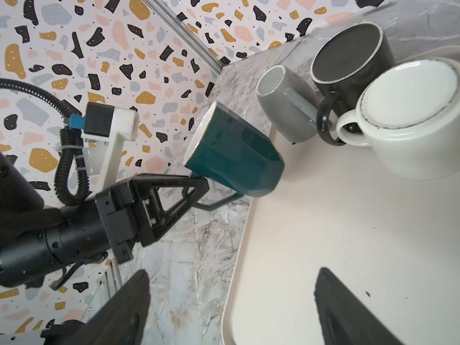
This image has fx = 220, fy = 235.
Query: If a cursor moved straight across the picture from left to right, would it pass the white mug at (415, 114) before the teal mug at (231, 155)? Return JSON.
Result: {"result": "no"}
Query: If an object at the centre and the white mug at (415, 114) were listed from left to right, would the white mug at (415, 114) be listed after or before the centre object? Return JSON.
Result: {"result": "after"}
Query: Would the centre of the photo get closer to the beige tray at (415, 242) if the beige tray at (415, 242) were nudged slightly rightward? Return JSON.
Result: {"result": "no"}
